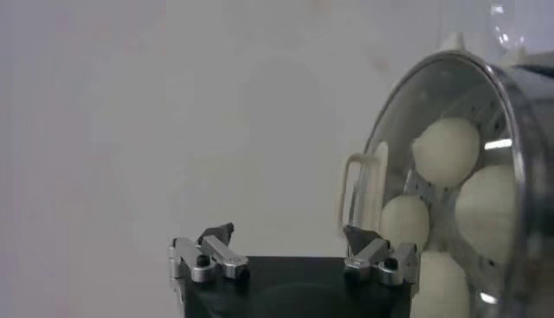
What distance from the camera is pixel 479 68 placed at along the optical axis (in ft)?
0.771

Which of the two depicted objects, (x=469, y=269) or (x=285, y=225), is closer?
(x=469, y=269)

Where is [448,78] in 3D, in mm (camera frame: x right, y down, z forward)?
(181, -87, 301)

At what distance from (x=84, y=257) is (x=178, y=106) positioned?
1.193 feet

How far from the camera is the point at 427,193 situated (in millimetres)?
358

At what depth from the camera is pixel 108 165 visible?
1.945 ft

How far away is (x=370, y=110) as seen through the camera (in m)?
0.639

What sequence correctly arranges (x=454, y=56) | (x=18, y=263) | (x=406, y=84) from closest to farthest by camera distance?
(x=454, y=56) < (x=406, y=84) < (x=18, y=263)

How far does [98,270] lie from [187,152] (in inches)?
11.64

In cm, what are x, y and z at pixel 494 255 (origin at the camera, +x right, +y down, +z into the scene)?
(18.3, 8.0, 23.8)

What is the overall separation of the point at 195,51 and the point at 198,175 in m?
0.278

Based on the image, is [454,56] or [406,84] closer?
[454,56]

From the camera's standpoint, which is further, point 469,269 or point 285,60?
point 285,60

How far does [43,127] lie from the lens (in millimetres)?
588

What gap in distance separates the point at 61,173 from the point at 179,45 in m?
0.368

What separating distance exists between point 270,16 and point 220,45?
5.35 inches

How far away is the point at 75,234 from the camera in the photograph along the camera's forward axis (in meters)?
0.576

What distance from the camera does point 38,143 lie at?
1.916 feet

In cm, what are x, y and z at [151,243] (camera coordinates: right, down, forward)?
(-26.1, 17.2, 58.5)

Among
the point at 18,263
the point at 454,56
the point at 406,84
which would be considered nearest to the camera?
the point at 454,56

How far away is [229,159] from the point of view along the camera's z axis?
621mm

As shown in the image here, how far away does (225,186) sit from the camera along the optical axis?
61.4 cm

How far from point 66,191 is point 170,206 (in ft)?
0.707
